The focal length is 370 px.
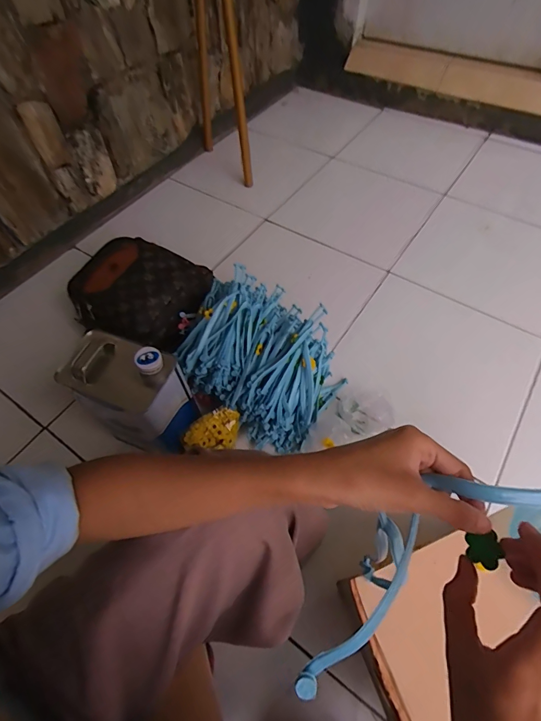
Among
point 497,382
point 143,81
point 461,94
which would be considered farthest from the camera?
point 461,94

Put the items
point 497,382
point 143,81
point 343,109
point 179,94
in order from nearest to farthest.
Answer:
point 497,382 < point 143,81 < point 179,94 < point 343,109

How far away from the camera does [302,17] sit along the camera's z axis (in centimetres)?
127.9

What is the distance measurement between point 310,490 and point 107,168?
106.7cm

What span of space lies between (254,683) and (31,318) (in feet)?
3.00

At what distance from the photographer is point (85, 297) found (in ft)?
2.51

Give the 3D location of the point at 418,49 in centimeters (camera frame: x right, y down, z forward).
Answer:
(50.5, -106.3, 126.1)

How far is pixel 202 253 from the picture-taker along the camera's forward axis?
48.29 inches

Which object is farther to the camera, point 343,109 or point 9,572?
point 343,109

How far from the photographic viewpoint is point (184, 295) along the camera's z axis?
769mm

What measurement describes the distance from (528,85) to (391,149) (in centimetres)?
41.7

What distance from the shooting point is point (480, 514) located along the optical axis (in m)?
0.24

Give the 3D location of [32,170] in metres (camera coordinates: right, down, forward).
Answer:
(-0.544, -0.434, 0.844)

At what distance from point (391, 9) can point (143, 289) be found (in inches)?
50.93

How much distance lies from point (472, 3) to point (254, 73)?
27.69 inches

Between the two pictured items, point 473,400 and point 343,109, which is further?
point 343,109

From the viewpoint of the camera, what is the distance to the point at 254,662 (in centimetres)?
55.6

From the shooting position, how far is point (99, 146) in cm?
95.4

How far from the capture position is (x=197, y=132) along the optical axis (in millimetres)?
1187

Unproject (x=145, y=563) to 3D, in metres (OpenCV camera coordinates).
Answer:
(-0.102, 0.165, 0.307)

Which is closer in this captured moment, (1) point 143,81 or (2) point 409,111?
(1) point 143,81

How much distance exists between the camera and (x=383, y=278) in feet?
3.14

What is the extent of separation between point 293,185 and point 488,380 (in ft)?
2.62
